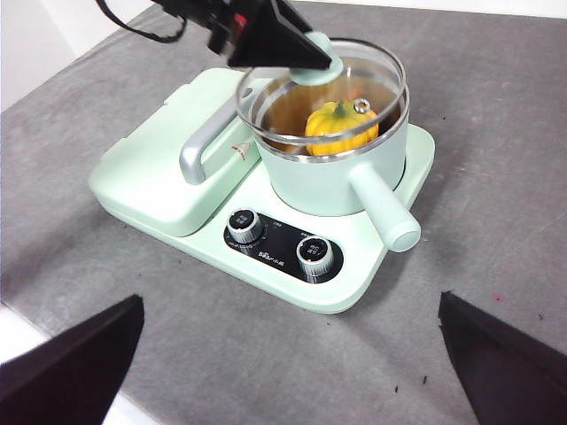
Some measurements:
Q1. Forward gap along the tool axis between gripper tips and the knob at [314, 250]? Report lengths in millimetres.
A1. about 227 millimetres

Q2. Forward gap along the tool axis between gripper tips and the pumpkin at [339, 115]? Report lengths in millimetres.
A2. about 302 millimetres

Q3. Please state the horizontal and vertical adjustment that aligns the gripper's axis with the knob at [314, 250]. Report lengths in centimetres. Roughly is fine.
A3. 2 centimetres to the right, 10 centimetres down

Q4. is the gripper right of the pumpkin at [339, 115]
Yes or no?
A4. no

